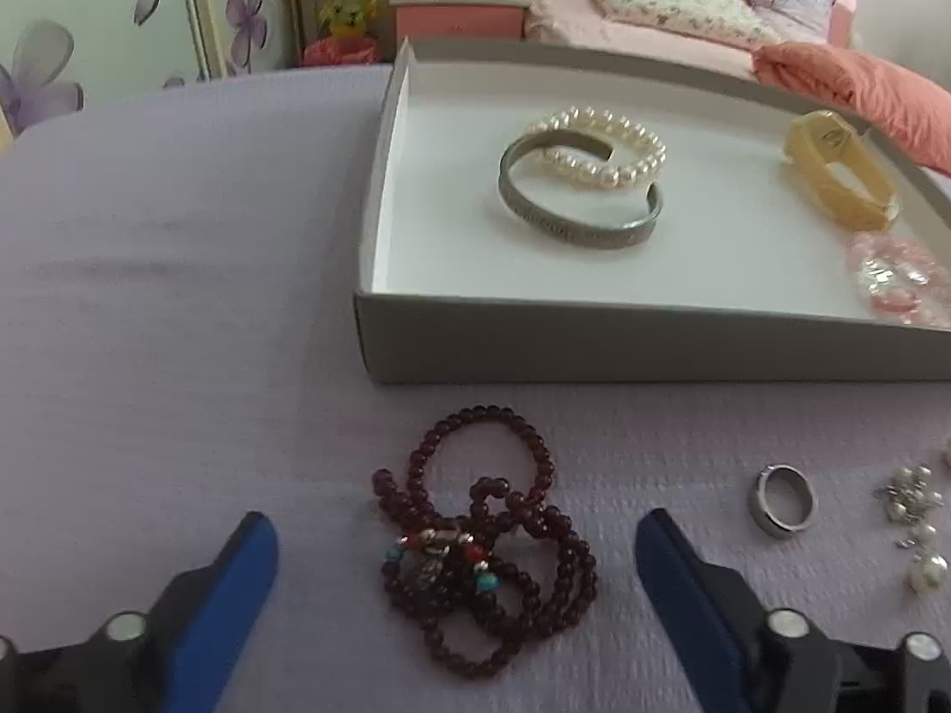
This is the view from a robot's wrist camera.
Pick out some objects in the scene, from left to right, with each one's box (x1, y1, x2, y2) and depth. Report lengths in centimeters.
dark red bead bracelet: [372, 405, 598, 678], 11.1 cm
silver ring: [498, 130, 662, 249], 18.2 cm
white pearl bracelet: [528, 107, 667, 190], 22.1 cm
silver ring: [748, 464, 817, 539], 12.9 cm
yellow bracelet: [784, 110, 899, 232], 22.8 cm

